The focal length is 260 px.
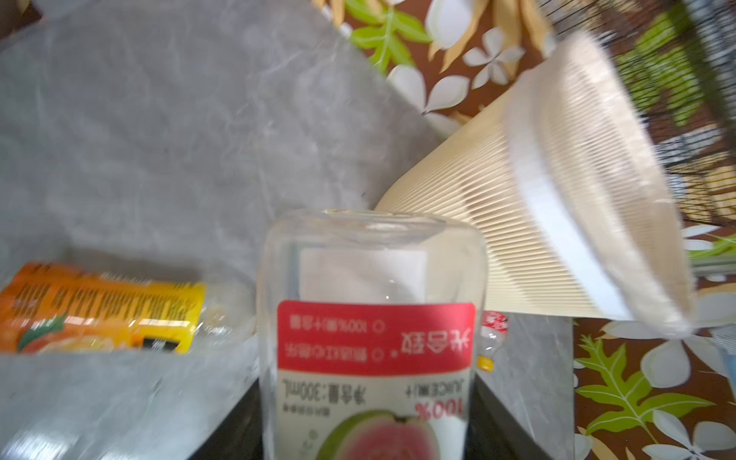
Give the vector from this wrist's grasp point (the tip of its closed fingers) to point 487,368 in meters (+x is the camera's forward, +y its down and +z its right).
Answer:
(0.355, 0.179, 0.211)

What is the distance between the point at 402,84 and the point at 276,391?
62.2 centimetres

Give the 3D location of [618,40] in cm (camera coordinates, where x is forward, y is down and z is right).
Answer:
(40.2, -27.2, 39.2)

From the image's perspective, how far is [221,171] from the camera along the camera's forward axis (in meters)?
0.331

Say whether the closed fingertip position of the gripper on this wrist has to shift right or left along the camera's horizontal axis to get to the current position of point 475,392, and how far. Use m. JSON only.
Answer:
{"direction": "right", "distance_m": 0.029}

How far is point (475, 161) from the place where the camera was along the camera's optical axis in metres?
0.246

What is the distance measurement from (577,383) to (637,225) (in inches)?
24.44

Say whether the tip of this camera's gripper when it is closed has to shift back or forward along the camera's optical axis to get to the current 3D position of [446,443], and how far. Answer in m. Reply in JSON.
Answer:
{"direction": "back", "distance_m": 0.031}

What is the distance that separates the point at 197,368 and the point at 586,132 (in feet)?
1.786

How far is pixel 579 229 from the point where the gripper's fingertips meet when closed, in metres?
0.192

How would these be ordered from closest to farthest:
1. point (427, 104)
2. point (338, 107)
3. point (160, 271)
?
point (160, 271)
point (338, 107)
point (427, 104)

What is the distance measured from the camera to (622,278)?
19.2 centimetres

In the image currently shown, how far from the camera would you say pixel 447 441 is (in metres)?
0.064

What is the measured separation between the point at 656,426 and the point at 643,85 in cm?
67.3

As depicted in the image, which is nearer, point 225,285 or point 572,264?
point 572,264

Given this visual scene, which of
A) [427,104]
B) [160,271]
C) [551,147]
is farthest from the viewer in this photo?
[427,104]

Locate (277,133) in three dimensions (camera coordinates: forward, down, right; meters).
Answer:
(0.384, -0.130, -0.133)

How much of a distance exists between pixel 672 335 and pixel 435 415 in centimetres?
26.4

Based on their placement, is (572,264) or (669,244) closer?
(572,264)

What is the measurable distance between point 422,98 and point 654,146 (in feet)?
1.490

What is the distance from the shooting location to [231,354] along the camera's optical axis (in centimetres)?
29.2

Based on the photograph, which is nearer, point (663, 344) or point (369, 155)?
point (369, 155)

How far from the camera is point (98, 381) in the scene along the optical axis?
23.4 cm

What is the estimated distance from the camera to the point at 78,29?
0.287m

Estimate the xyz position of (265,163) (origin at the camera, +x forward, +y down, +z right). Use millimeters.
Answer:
(365, -85, -143)

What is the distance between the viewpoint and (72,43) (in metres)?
0.281

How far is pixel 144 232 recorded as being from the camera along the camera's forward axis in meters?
0.276
